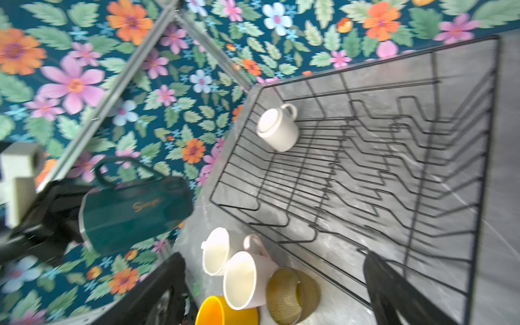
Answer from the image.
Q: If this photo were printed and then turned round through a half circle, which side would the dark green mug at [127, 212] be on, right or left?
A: right
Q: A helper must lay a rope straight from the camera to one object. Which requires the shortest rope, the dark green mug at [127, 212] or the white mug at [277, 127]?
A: the dark green mug
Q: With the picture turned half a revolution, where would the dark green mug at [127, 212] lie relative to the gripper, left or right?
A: right
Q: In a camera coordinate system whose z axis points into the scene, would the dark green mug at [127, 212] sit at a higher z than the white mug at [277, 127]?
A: no
